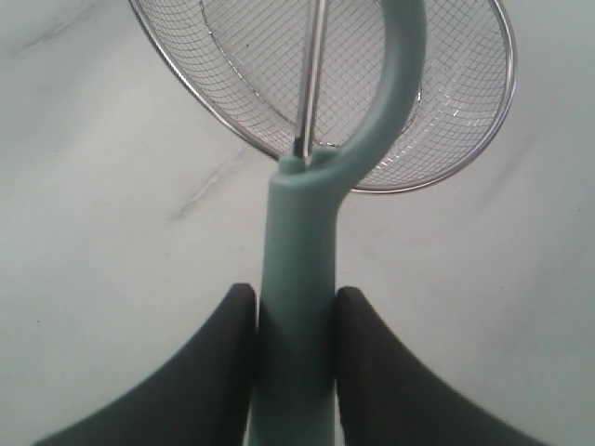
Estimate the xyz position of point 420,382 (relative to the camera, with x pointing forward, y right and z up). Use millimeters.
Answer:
(74, 20, -29)

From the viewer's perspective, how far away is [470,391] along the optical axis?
1.095 feet

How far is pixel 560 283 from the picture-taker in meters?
0.347

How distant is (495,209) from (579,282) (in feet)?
0.266

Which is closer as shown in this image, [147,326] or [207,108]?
[207,108]

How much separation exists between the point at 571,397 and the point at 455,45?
0.271m

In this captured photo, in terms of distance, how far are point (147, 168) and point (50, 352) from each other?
0.492ft

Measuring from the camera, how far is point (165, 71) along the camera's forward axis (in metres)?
0.370

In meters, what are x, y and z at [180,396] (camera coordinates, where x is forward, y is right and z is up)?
(0.070, -0.018, -0.029)

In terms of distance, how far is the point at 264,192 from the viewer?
0.355 meters

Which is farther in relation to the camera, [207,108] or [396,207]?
[396,207]

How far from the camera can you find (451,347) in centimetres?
33.8

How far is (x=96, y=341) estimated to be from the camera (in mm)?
335

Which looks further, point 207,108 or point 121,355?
point 121,355

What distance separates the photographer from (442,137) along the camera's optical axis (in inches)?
13.28

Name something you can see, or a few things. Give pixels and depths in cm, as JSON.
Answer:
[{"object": "peeler", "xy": [299, 242], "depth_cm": 10.6}, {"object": "basket", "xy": [191, 85], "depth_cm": 30.0}]

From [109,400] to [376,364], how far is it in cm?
31.0

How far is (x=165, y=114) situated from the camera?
36.4cm
